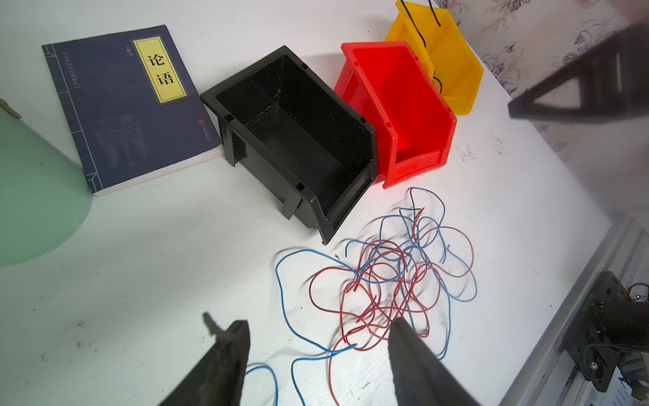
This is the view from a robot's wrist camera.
### Does the black plastic bin located at (294, 133) sit on the left-hand side of the gripper in this picture?
1. No
2. Yes
2.

### Are my finger tips less than 8.9 inches off from the red bin located at (384, 85)?
1. Yes
2. No
2.

### In end-effector terms, how much left/right and up/down until the tool tip points at the dark blue book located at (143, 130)?
1. 7.7 inches left; 1.5 inches down
2. 7.7 inches left; 1.5 inches up
3. 7.7 inches right; 1.5 inches down
4. 7.7 inches right; 1.5 inches up
2.

### From what the wrist cam shows, up or down to be dead-on the black plastic bin located at (294, 133)?
1. down
2. up
2.

